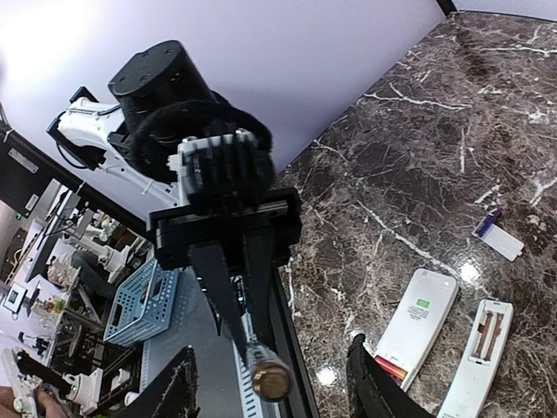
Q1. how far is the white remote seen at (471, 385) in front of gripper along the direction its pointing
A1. 4.3cm

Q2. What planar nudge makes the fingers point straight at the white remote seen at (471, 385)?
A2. Right: 17.6cm, then down: 13.3cm

